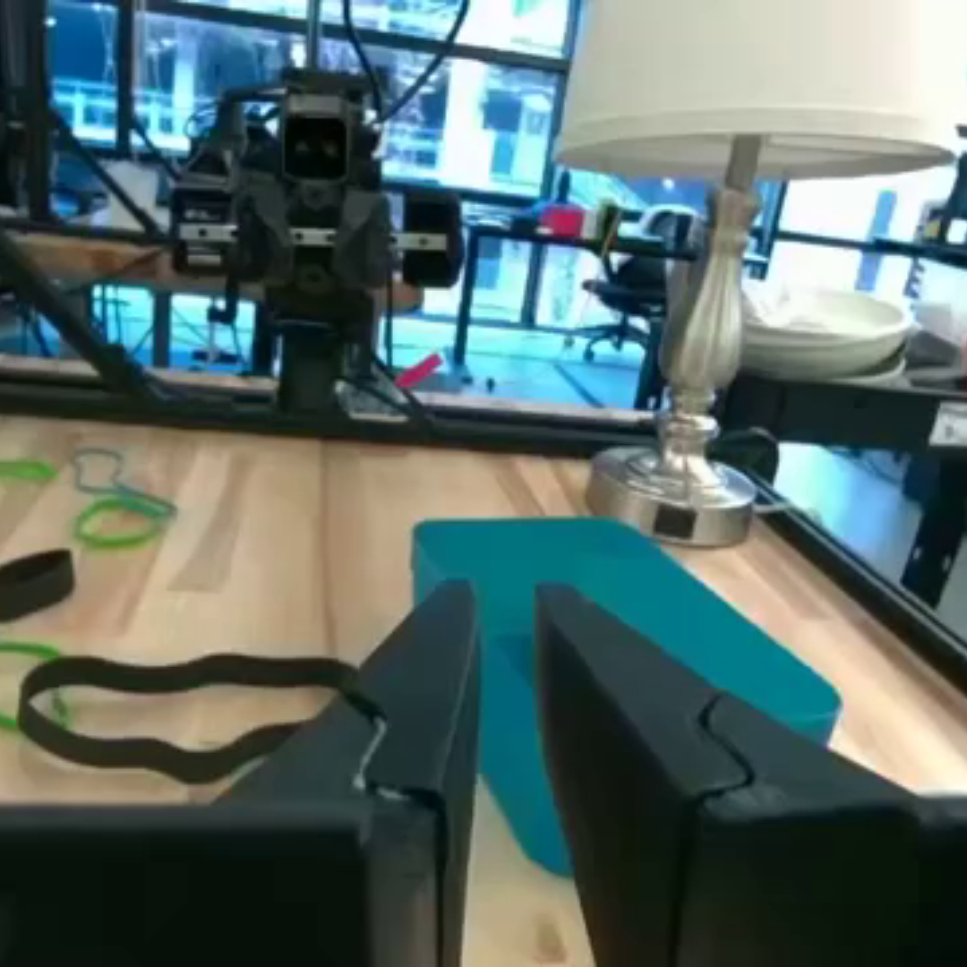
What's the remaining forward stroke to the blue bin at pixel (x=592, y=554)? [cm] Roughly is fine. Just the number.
34
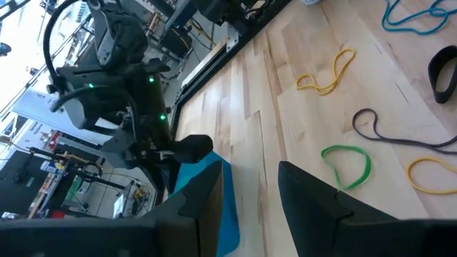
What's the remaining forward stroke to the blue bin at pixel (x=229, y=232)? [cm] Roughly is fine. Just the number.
17
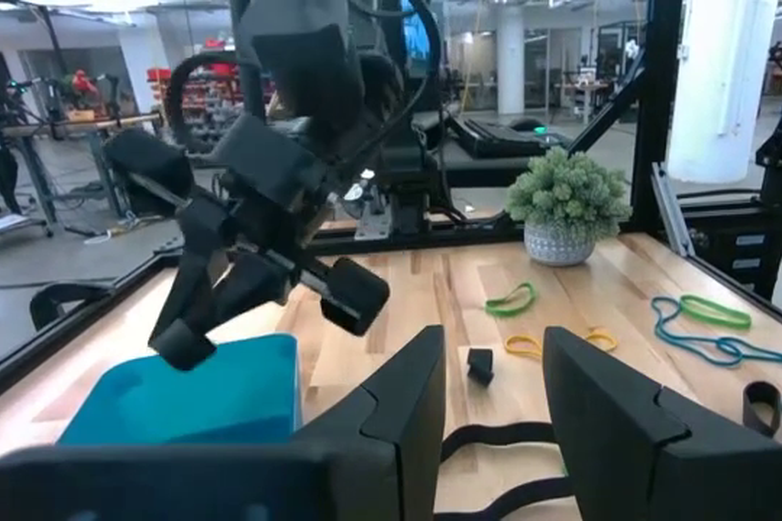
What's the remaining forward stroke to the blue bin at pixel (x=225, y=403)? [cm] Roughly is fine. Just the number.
20
